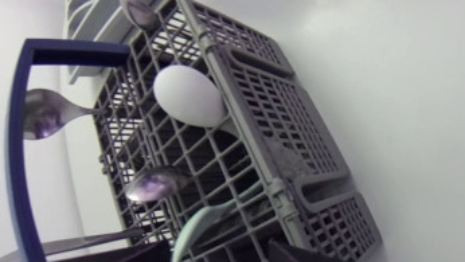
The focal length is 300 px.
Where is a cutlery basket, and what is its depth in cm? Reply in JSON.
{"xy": [292, 212], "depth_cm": 13.3}
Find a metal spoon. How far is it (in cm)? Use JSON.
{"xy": [50, 110], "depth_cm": 22.3}
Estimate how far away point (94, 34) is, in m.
0.490
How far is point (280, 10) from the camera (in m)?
0.264
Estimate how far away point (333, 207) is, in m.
0.182
